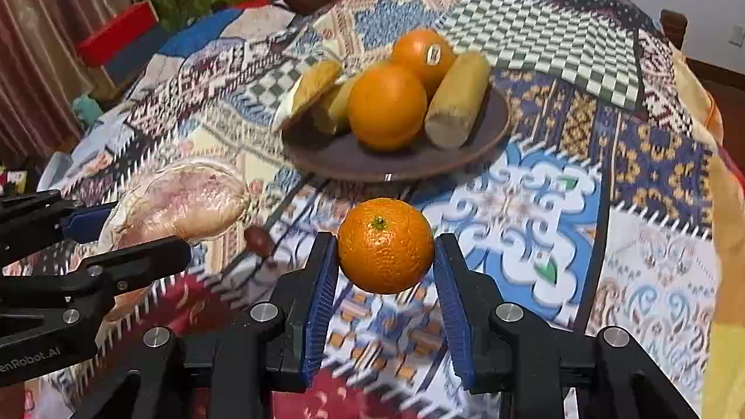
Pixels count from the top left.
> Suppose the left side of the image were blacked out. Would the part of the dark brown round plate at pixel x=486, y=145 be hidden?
No.
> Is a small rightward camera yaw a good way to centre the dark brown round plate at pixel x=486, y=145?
Yes.
